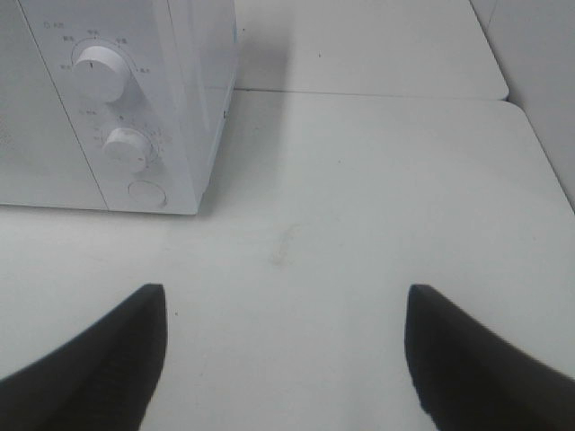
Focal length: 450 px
Input: If the round flush button located at (146,193) slid sideways at a constant speed, which way, left or right, would get it out of the photo sooner?
[a] right
[b] left
Output: [b]
Input: Within the frame, could more equal-width items be lined up side by side to the left of the round white button located at (102,74) than to its right?
[a] yes
[b] no
Output: [b]
Input: Ranking the objects by how close they appear to the image's bottom edge, closest first, does the round white button located at (102,74) rank above the round flush button located at (146,193)?
[a] no
[b] yes
Output: [a]
Input: Measuring the round flush button located at (146,193)'s sideways offset from the gripper along the camera's left-to-right axis, is it negative or positive?
[a] positive
[b] negative
Output: [b]
Input: If the items were numbered upward starting from the bottom of the picture, which of the round white button located at (102,74) or the round flush button located at (146,193) gets the larger number?
[a] the round flush button
[b] the round white button
Output: [b]
